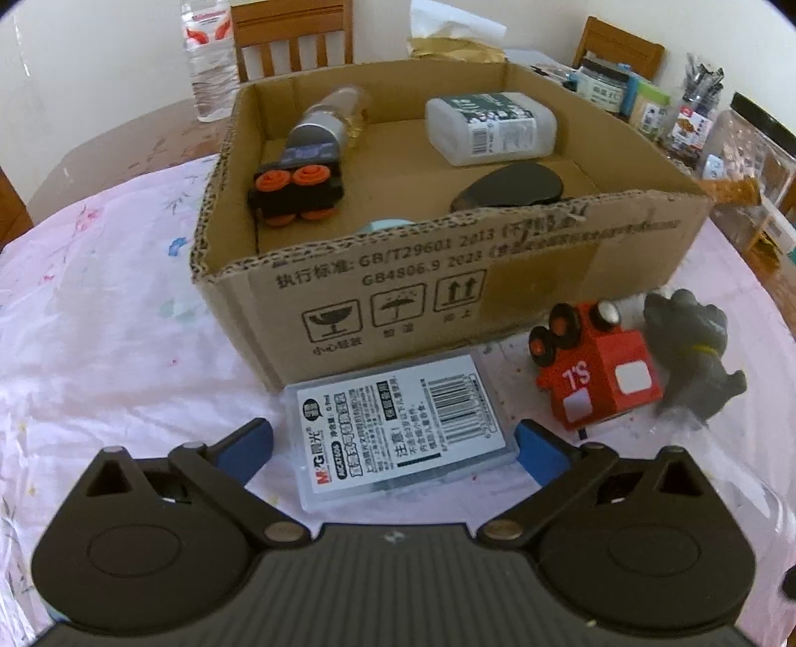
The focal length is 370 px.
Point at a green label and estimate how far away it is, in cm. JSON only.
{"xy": [493, 106], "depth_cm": 22.2}
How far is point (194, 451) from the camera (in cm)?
9.0
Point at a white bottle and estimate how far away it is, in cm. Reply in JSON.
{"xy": [217, 104], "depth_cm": 34.4}
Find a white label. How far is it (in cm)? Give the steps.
Location: (377, 427)
Opposite edges: (304, 443), (489, 402)
Size in pixels = sqrt((489 - 304)**2 + (443 - 402)**2) = 189 px
True size ~ 7.6 cm
Distance = focal length * true size / size in pixels = 370 * 7.6 / 189 = 14.9 cm
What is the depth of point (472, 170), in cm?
23.7
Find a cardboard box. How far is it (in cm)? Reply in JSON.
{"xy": [308, 299], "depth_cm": 11.5}
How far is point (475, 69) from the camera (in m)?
0.275
